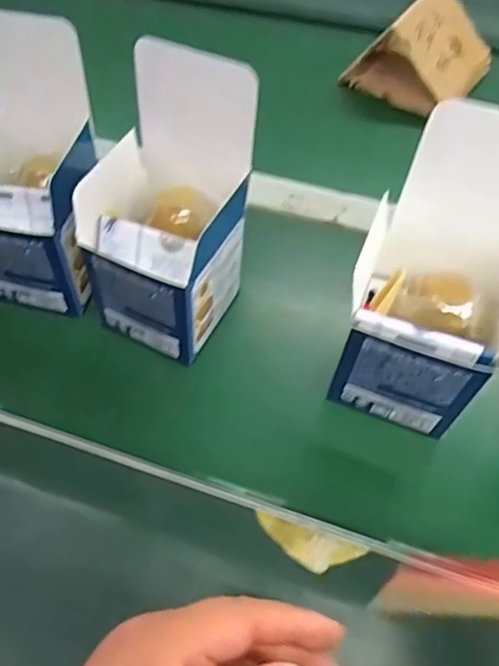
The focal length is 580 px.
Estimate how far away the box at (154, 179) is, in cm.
38.0
